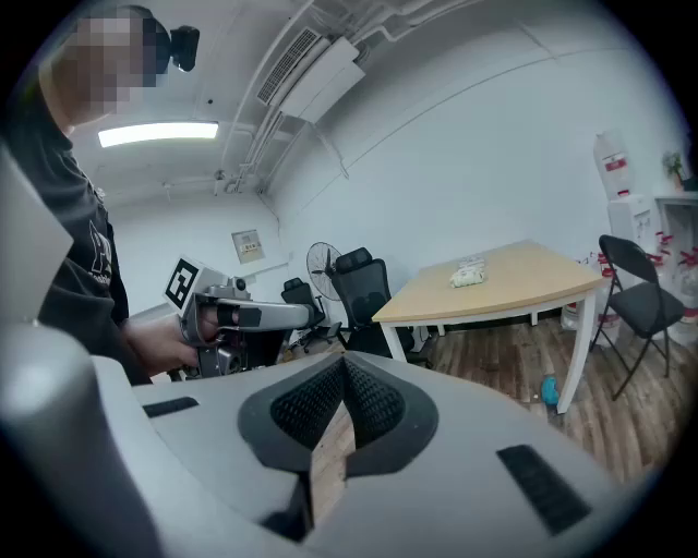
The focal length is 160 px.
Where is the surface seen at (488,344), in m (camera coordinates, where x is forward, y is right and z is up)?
(1.092, 1.215, -0.614)

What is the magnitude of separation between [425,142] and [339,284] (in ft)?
5.240

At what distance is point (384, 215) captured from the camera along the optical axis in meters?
1.708

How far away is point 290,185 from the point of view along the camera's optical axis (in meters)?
2.565

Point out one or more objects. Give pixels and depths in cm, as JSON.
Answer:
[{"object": "wipes pack", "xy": [471, 275], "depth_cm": 70.0}]

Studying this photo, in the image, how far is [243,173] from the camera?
7.481 feet

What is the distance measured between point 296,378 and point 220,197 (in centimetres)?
354.5

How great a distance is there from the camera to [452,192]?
1.226m

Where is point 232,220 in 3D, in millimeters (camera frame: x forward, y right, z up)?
(2520, -2023, 944)

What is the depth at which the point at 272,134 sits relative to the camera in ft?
5.880

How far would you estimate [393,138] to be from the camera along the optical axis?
4.514ft

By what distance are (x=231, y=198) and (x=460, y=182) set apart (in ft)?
11.400

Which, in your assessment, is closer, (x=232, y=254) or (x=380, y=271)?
(x=380, y=271)

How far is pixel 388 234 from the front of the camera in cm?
174.1

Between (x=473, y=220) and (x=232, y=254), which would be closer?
(x=473, y=220)

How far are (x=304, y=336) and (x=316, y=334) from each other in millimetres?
275

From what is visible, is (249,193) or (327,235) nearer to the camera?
(327,235)

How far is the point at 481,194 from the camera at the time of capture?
1.073 metres
